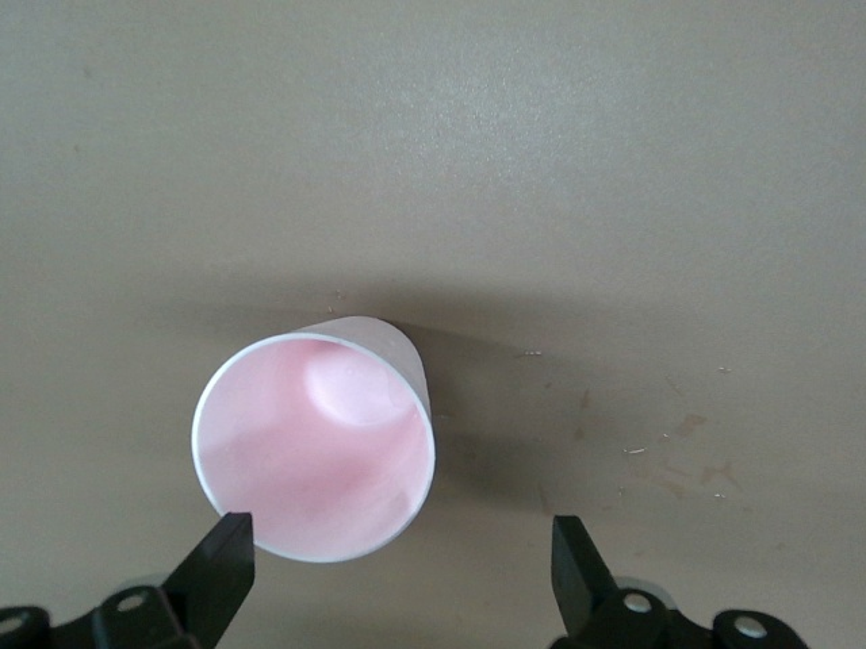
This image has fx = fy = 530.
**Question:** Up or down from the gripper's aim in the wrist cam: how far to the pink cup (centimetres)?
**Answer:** That's 1.1 cm up, gripper frame.

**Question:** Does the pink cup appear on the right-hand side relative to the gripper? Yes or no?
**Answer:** no

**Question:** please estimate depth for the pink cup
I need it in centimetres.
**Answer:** About 23.4 cm.

